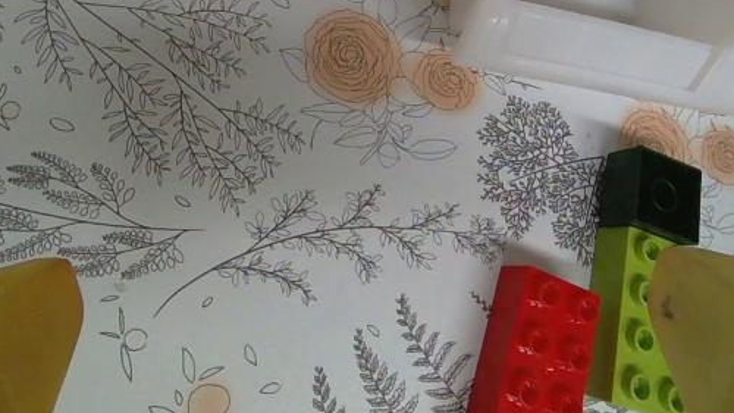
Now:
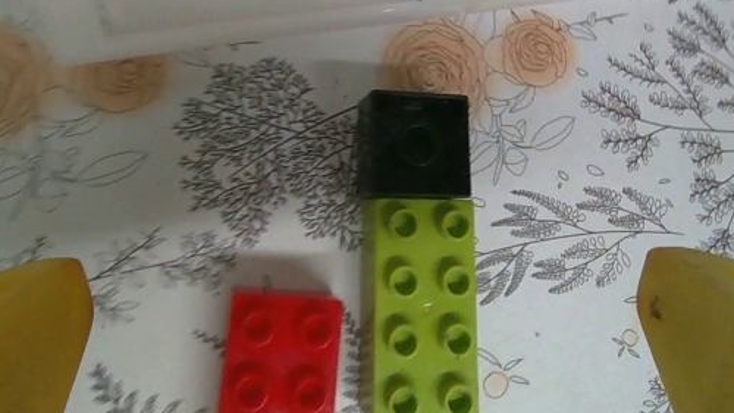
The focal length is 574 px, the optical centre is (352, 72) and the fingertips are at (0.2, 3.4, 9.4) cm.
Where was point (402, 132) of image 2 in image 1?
[655, 182]
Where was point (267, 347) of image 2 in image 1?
[555, 311]
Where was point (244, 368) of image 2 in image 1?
[537, 322]
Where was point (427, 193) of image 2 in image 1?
[669, 232]
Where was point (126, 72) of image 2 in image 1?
[451, 82]
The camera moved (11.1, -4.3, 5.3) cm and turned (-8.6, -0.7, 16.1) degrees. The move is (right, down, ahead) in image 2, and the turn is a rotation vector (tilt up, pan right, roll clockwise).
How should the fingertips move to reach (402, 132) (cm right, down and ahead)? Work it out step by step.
Match in image 1: (655, 182)
Lens distortion: small
Without the rotation = (655, 182) rotated by (8.6, 0.7, -16.1) degrees = (669, 7)
Disparity in x = 669 − 402 = 267 px
Pixels from centre = 669 − 352 = 317 px
Depth = (focal length × move right − pixels from centre × move ahead) ÷ disparity = (574 × 11.1 − 317 × 5.3) ÷ 267 = (6371.4 − 1680.1) ÷ 267 = 4691.3 ÷ 267 = 17.6 cm
Right of the camera = (x − centre x) × depth ÷ focal length = (402 − 352) × 17.6 ÷ 574 = 1.5 cm
Down from the camera = (y − centre y) × depth ÷ focal length = (132 − 72) × 17.6 ÷ 574 = 1.8 cm
Offset = (right, down, depth) − fingertips = (1.5, 1.8, 17.6) − (0.2, 3.4, 9.4) = (1.3, -1.6, 8.2) cm
Is that point where the fingertips would close? no
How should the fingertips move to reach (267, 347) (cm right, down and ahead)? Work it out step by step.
Match in image 1: (555, 311)
Lens distortion: small
Without the rotation = (555, 311) rotated by (8.6, 0.7, -16.1) degrees = (599, 154)
Disparity in x = 599 − 267 = 332 px
Pixels from centre = 599 − 352 = 247 px
Depth = (focal length × move right − pixels from centre × move ahead) ÷ disparity = (574 × 11.1 − 247 × 5.3) ÷ 332 = (6371.4 − 1309.1) ÷ 332 = 5062.3 ÷ 332 = 15.2 cm
Right of the camera = (x − centre x) × depth ÷ focal length = (267 − 352) × 15.2 ÷ 574 = -2.3 cm
Down from the camera = (y − centre y) × depth ÷ focal length = (347 − 72) × 15.2 ÷ 574 = 7.3 cm
Offset = (right, down, depth) − fingertips = (-2.3, 7.3, 15.2) − (0.2, 3.4, 9.4) = (-2.5, 3.9, 5.8) cm
Is that point where the fingertips would close? no
